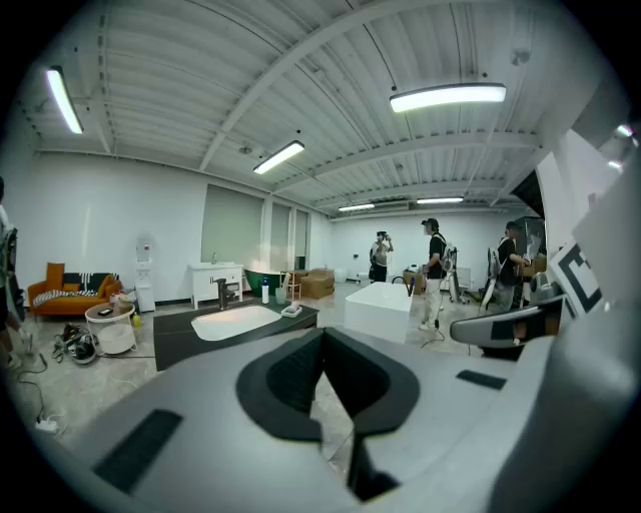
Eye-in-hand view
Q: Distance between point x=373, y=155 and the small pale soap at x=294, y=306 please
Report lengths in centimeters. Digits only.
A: 242.5
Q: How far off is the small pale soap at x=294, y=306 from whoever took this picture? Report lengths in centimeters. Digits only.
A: 81.4
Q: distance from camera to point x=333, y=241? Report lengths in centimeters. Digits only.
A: 574.1
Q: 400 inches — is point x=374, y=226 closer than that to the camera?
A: Yes.
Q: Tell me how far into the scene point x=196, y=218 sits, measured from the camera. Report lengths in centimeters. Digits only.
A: 244.1
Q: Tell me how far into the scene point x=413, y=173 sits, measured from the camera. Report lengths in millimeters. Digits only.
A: 2605
